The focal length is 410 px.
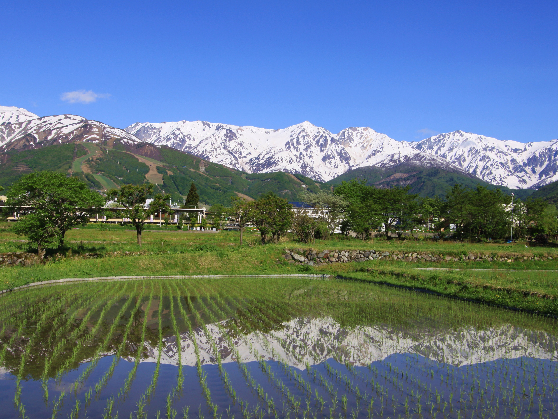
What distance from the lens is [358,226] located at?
51563mm

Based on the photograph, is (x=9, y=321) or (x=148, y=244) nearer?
(x=9, y=321)

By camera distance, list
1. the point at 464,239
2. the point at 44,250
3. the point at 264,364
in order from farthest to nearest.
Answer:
1. the point at 464,239
2. the point at 44,250
3. the point at 264,364

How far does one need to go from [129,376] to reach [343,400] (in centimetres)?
392

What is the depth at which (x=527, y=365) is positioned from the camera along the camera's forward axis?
8.34 metres

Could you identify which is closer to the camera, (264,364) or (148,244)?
(264,364)

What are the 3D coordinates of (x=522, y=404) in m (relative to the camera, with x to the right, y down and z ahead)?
(3.88, 3.11, 6.45)

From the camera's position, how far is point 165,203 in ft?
136

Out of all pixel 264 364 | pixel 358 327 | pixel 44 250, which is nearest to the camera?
pixel 264 364

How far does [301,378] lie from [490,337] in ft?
18.6

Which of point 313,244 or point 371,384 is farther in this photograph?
point 313,244

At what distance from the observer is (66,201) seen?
27593 mm

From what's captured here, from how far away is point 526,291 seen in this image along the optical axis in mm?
14547

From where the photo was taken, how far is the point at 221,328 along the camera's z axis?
11132 millimetres

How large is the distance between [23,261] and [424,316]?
24.5 m

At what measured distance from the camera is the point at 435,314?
12843mm

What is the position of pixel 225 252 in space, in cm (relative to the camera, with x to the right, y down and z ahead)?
(-375, 307, 2864)

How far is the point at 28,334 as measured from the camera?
10030mm

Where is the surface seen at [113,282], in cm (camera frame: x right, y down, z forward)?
(-815, 361, 1992)

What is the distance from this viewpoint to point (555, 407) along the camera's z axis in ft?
20.9

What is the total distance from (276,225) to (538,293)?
26959 millimetres

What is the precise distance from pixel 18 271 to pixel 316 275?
15.7 metres

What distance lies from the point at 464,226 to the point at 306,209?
72.0 ft
